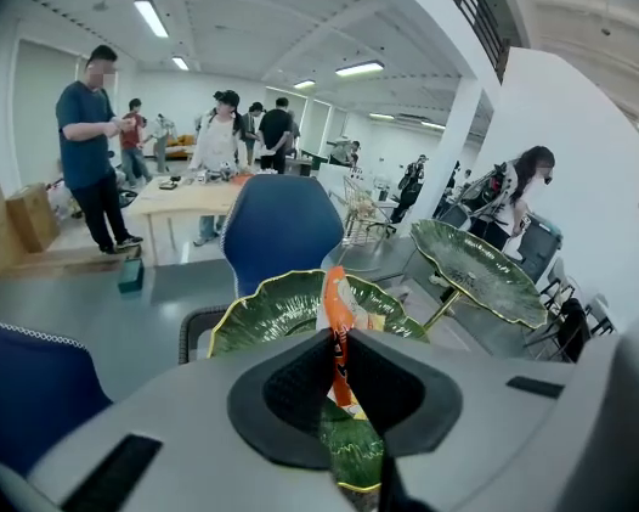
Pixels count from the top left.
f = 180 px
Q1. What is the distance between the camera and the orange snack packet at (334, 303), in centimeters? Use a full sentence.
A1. The range from the camera to the orange snack packet at (334, 303) is 11.5 cm.

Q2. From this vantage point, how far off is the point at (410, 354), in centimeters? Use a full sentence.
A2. Along the camera's viewing axis, the point at (410, 354) is 7.2 cm out.

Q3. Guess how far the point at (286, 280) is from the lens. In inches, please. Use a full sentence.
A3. The point at (286, 280) is at a depth of 8.0 in.

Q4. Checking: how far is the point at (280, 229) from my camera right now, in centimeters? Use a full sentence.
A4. Measured from the camera, the point at (280, 229) is 60.4 cm away.

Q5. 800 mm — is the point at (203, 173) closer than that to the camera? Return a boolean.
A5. False

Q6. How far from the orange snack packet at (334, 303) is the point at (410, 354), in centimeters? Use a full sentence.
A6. The actual distance between the point at (410, 354) and the orange snack packet at (334, 303) is close to 5.5 cm.

